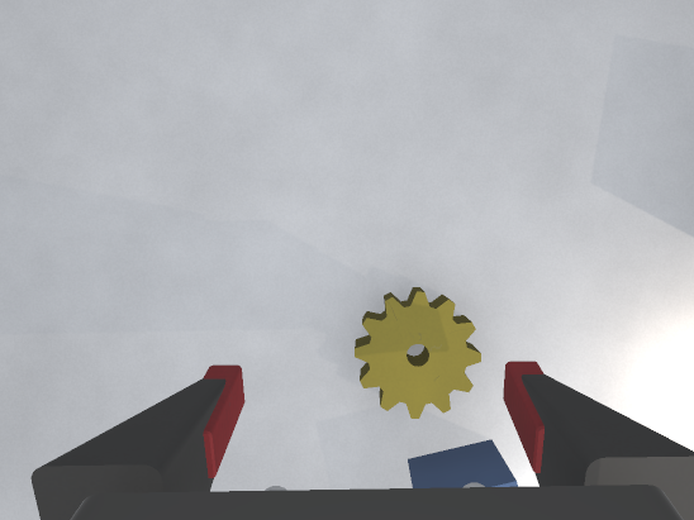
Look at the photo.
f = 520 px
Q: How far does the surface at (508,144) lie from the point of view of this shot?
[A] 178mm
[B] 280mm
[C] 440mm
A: [A] 178mm
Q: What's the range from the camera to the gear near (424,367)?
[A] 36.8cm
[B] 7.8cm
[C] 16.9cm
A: [C] 16.9cm
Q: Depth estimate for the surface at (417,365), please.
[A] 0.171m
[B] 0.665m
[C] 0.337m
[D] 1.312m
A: [A] 0.171m
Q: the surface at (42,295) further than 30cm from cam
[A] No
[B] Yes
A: [A] No
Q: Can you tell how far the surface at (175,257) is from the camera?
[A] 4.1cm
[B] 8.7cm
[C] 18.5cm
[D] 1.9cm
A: [C] 18.5cm
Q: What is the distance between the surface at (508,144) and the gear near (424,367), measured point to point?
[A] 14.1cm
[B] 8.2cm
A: [B] 8.2cm
